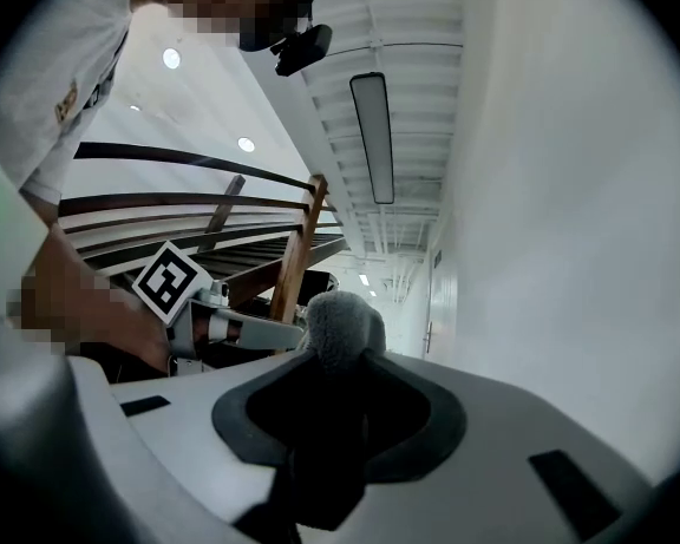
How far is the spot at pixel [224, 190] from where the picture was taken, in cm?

214.3

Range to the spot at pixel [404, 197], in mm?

1896

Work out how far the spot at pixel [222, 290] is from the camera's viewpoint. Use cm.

21.3

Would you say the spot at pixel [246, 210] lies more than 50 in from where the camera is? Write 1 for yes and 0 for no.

1

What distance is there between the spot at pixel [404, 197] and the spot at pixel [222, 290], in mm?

2107

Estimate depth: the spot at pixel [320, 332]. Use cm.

10.1

